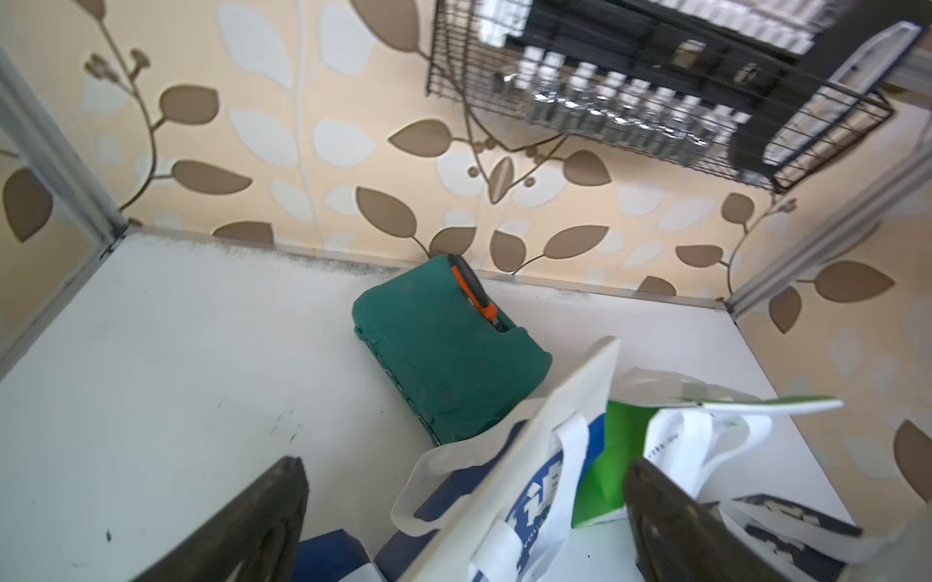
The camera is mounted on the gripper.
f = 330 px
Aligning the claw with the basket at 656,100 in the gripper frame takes 15.3 centimetres right and 9.8 centimetres up.
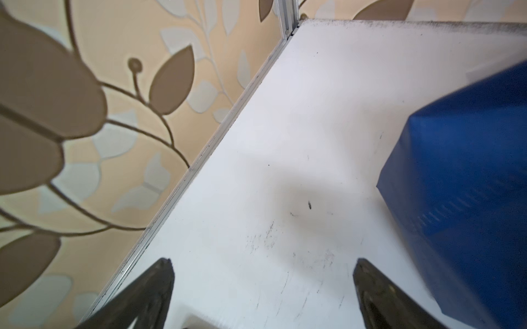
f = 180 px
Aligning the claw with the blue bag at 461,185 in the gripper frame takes 10.4 centimetres right and 3.5 centimetres up.
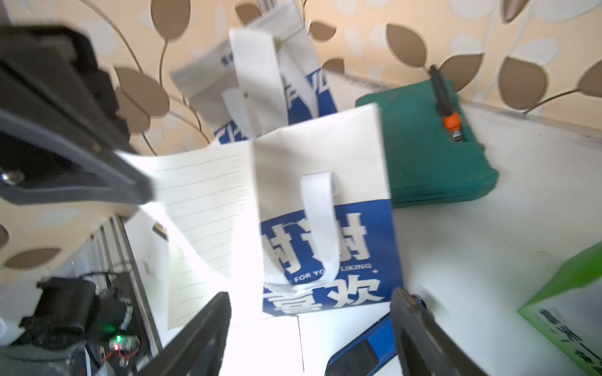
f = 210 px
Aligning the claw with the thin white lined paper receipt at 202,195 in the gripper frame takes 6.3 centimetres left and 2.6 centimetres up.
